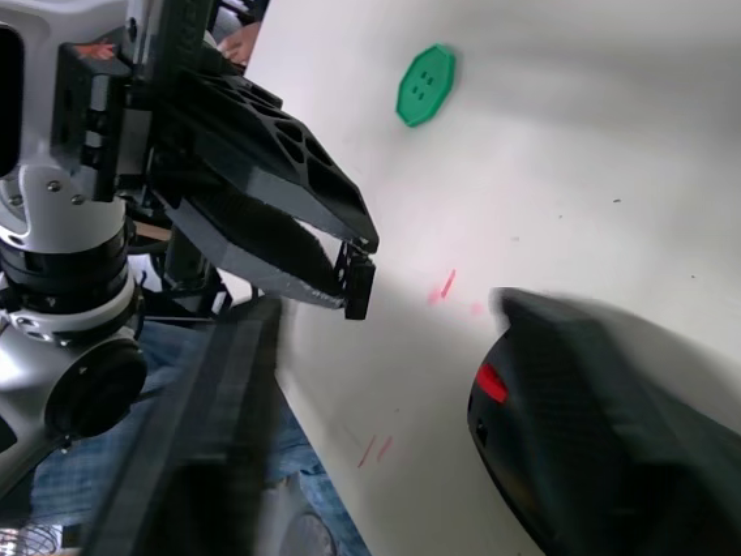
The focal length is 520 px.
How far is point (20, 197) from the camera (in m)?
0.22
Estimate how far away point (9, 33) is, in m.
0.12
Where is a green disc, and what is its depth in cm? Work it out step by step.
Position in the image: (422, 85)
Endpoints: (404, 122), (449, 46)
Span in pixels = sqrt((449 - 404)^2 + (122 - 46)^2) = 88 px
Real span: about 4.6 cm
Depth = focal length * real span / span in pixels = 520 * 4.6 / 88 = 27.2 cm
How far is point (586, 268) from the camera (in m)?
0.18
